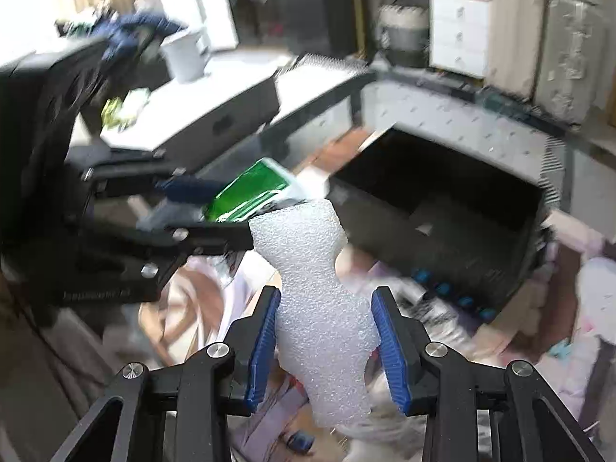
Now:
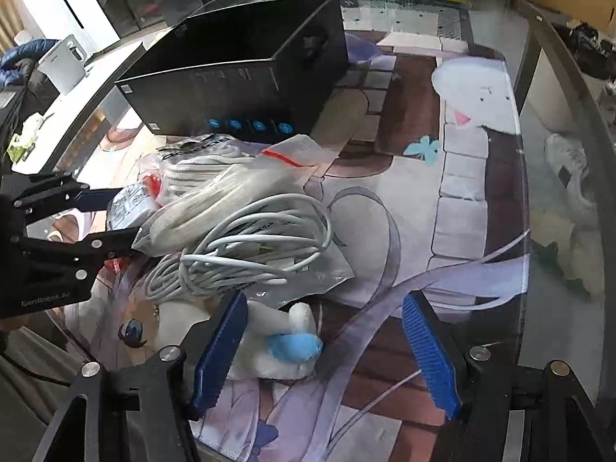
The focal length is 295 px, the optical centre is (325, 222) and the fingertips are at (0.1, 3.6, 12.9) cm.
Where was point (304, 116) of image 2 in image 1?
[499, 305]
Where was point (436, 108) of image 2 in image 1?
[574, 313]
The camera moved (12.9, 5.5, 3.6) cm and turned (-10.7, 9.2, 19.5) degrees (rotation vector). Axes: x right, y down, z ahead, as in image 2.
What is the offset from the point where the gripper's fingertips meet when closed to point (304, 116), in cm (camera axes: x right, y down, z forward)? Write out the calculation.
Match in image 1: (499, 305)
Lens distortion: too large to triangulate
Depth by eye: about 18.8 cm
Right of the camera: about -1.5 cm
Down from the camera: about -7.1 cm
Offset = (right, down, depth) - fingertips = (-1.5, -7.1, 18.8) - (0.1, 3.6, 12.9) = (-1.6, -10.7, 5.9) cm
Between the fingers? no
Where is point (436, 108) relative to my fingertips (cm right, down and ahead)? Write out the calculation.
Match in image 1: (574, 313)
Lens distortion: too large to triangulate
Depth by eye: about 20.0 cm
Right of the camera: about 8.4 cm
Down from the camera: about -8.6 cm
Offset = (right, down, depth) - fingertips = (8.4, -8.6, 20.0) - (0.1, 3.6, 12.9) = (8.3, -12.2, 7.1) cm
Between the fingers? no
